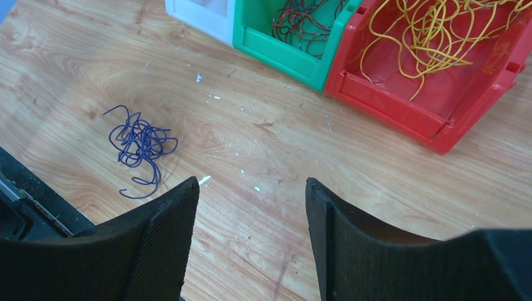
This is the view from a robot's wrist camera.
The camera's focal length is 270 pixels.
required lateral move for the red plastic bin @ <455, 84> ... right
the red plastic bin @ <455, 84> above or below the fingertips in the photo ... above
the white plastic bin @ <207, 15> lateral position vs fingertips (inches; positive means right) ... -2.4
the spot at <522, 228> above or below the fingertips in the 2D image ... below
